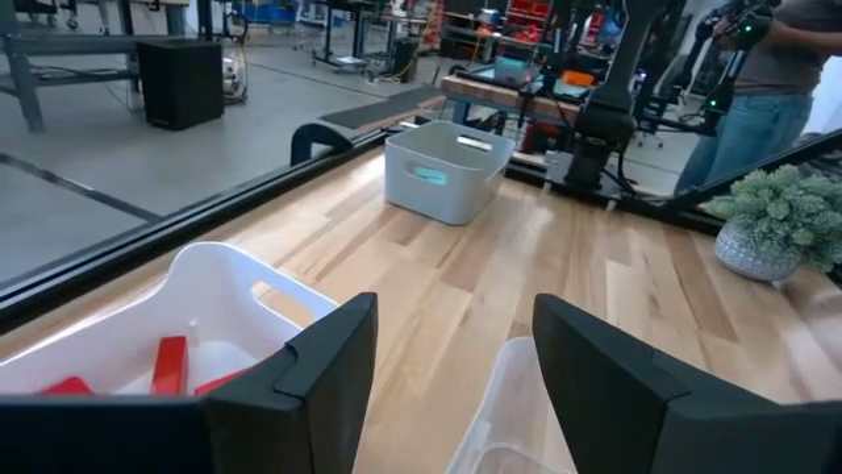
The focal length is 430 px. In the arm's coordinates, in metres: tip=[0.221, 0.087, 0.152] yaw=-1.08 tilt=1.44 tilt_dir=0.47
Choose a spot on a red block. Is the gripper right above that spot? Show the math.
Red block: at (171, 362)
Going straight down, the gripper lands: below the picture
Offset right in the picture ≈ -0.143 m
Offset up in the picture ≈ 0.105 m
Picture right, in the arm's axes = (cos(yaw), sin(yaw)) = (cos(-1.08), sin(-1.08)) = (0.471, -0.882)
Picture up, in the arm's axes = (-sin(yaw), cos(yaw)) = (0.882, 0.471)
Move = offset right * picture right + offset up * picture up = -0.143 * (0.471, -0.882) + 0.105 * (0.882, 0.471) = (0.025, 0.176) m
Target = tip + move = (0.221, 0.087) + (0.025, 0.176) = (0.246, 0.263) m
Length of the move = sqrt(0.025^2 + 0.176^2) = 0.178 m
Lined up (within 0.02 m)? 0.178 >= 0.02, so no
